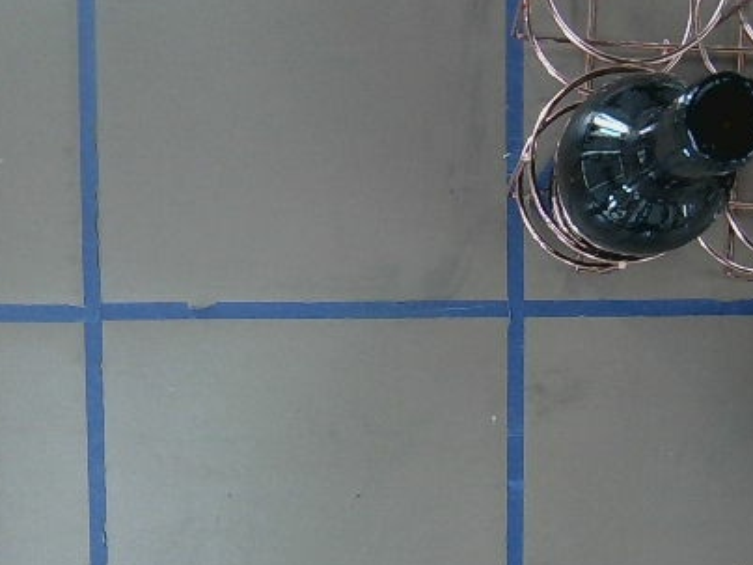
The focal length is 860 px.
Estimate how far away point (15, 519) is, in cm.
50.4
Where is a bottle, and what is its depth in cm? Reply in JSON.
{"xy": [653, 151], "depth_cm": 29.2}
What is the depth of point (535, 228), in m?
0.487
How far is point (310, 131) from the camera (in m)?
0.493
